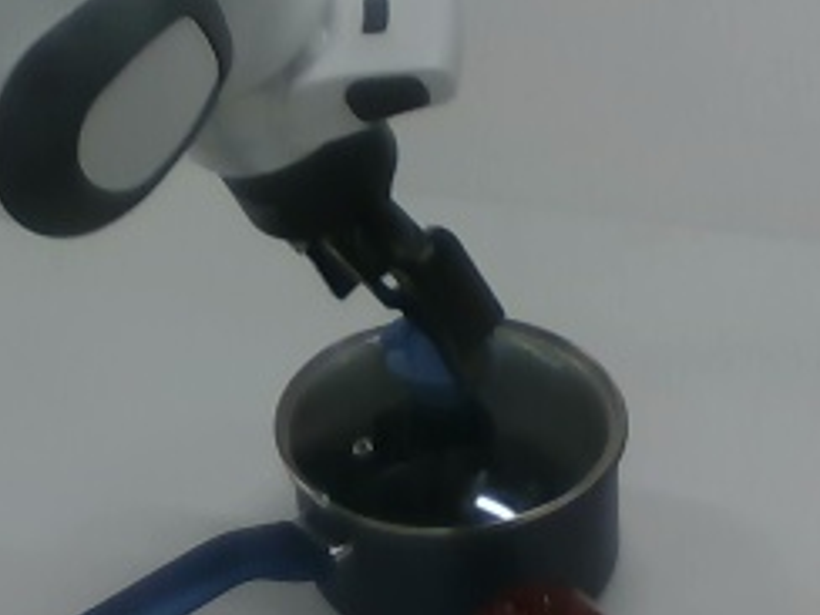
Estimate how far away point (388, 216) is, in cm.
87.9
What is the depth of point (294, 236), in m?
0.878
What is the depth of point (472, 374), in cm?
93.2
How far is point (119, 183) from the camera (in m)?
0.743
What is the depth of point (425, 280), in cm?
86.2
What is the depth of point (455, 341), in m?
0.886
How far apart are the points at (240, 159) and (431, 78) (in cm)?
8.5
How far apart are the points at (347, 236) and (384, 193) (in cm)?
3.3
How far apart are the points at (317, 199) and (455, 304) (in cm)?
7.7
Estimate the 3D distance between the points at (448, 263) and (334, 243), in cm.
5.8
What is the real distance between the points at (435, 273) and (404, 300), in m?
0.041
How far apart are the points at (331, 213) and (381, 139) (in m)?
0.038
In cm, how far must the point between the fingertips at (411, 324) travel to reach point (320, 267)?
5.2
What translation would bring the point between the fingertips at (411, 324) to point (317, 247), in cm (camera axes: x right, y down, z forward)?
-4.4, -3.7, 0.6
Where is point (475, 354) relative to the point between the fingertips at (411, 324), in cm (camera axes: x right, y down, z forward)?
2.1, 1.2, -5.5
